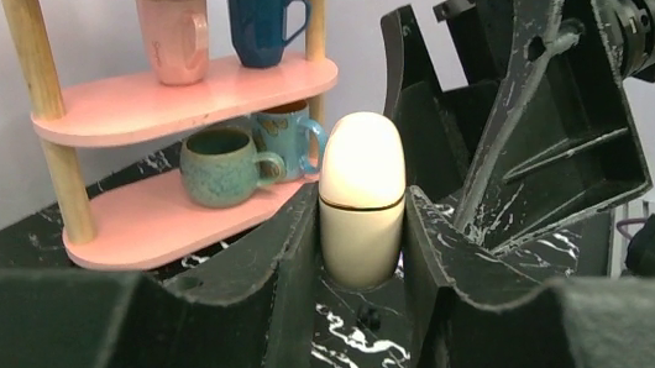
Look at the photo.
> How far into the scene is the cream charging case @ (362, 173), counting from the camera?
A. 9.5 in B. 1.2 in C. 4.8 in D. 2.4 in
C. 4.8 in
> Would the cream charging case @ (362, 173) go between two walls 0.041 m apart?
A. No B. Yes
B. Yes
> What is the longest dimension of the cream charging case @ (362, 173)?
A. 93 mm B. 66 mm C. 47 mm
C. 47 mm
